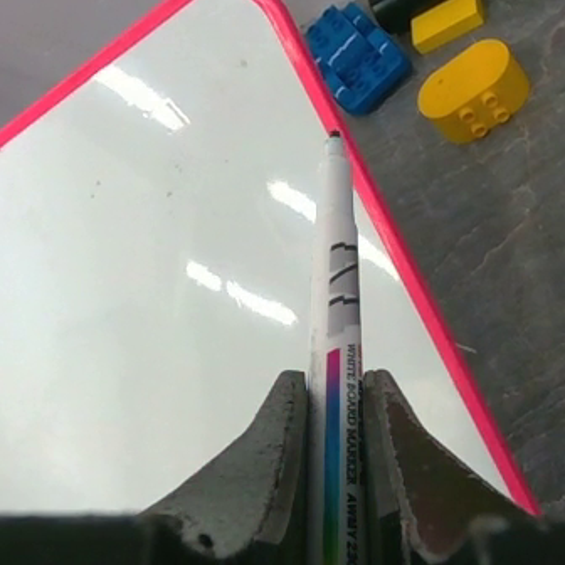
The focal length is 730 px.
If a visual-servo error is the blue toy brick at pixel (x=362, y=63)'s pixel position minus the yellow plastic block at pixel (x=476, y=88)'s, does the x part of that error point left or right?
Answer:
left
Poking the blue toy brick at pixel (x=362, y=63) so it drifts away from the yellow plastic block at pixel (x=476, y=88): right or left side, as the camera sees it?
Answer:
right
